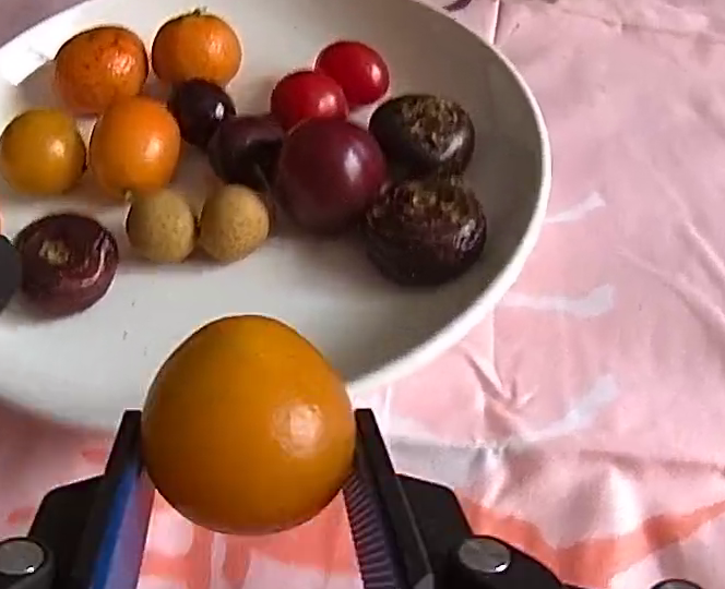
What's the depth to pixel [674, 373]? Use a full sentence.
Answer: Pixel [674, 373] has a depth from the camera of 21.1 cm.
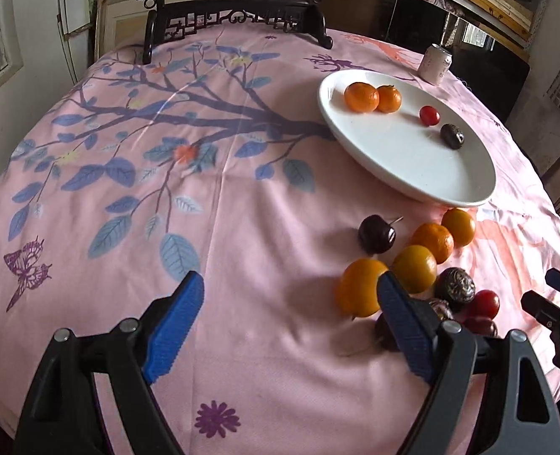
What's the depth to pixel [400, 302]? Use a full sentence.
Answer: Pixel [400, 302] has a depth from the camera of 9.5 cm.
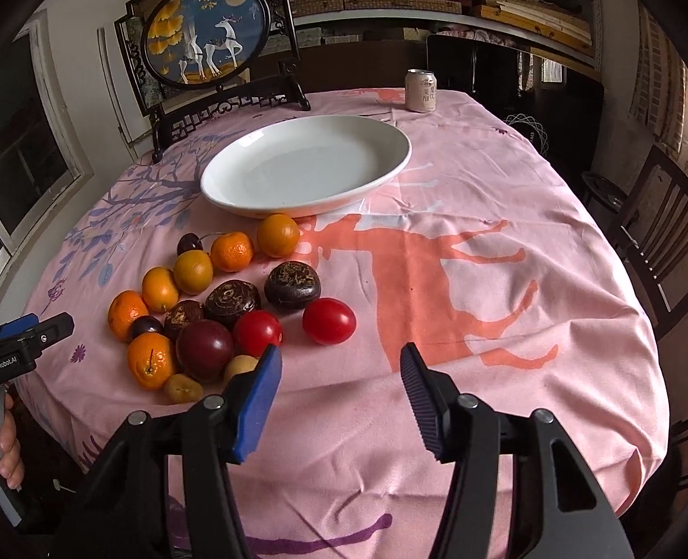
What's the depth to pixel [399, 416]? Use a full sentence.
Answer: Pixel [399, 416] has a depth from the camera of 13.6 cm.
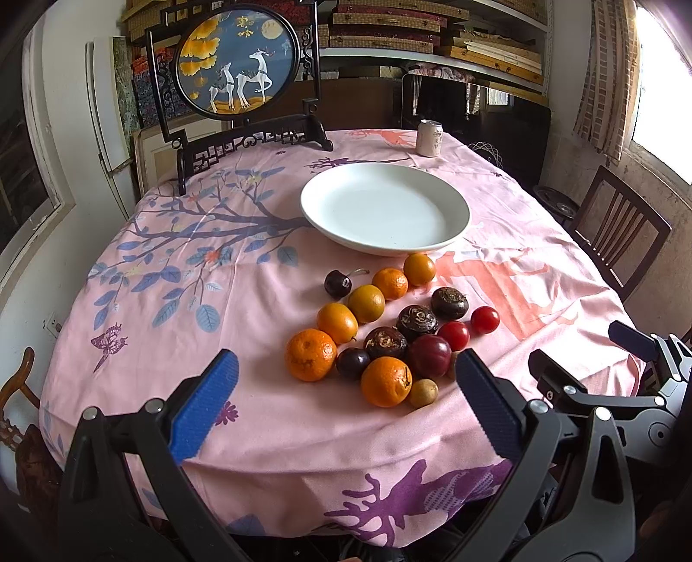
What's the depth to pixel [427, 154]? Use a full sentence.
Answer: Pixel [427, 154] has a depth from the camera of 60.2 cm.
